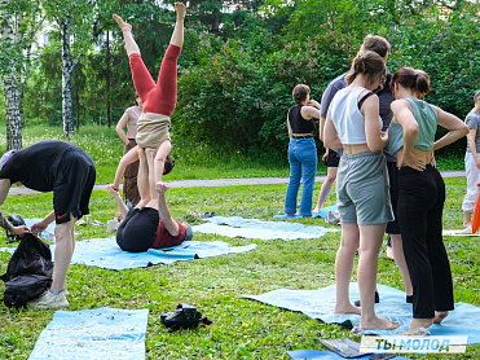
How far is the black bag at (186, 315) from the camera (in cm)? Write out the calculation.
Endpoints: (161, 323), (208, 318)
Real size ≈ 33.3 cm
Apparent size = √((208 - 161)² + (323 - 318)²) = 47 px
Focal length ≈ 590 px
Distance = focal length × real size / apparent size = 590 × 33.3 / 47 = 418.0 cm
